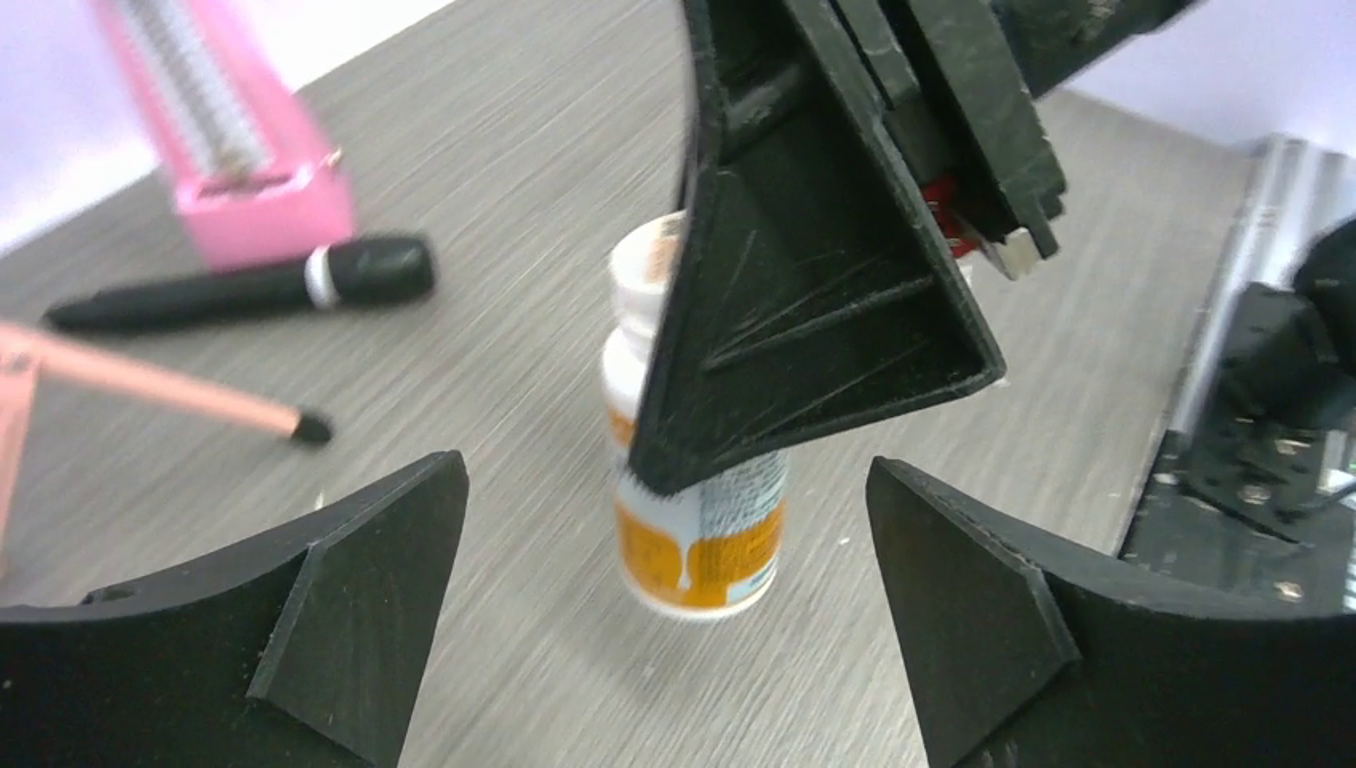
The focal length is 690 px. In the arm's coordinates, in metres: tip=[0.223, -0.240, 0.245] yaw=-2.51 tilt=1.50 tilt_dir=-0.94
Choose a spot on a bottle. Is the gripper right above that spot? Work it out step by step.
Bottle: pixel (699, 536)
Going straight down, the gripper lands at: (663, 487)
Offset right in the picture ≈ 0.010 m
Offset up in the picture ≈ 0.002 m
Picture right, in the arm's axes = (cos(yaw), sin(yaw)) = (cos(-2.51), sin(-2.51)) = (-0.807, -0.590)
Picture up, in the arm's axes = (-sin(yaw), cos(yaw)) = (0.590, -0.807)
Move = offset right × picture right + offset up × picture up = 0.010 × (-0.807, -0.590) + 0.002 × (0.590, -0.807) = (-0.007, -0.008) m
Target = tip + move = (0.223, -0.240) + (-0.007, -0.008) = (0.216, -0.248) m
Length of the move = √((-0.007)² + (-0.008)²) = 0.011 m
Lined up (within 0.02 m)? 0.011 < 0.02, so yes
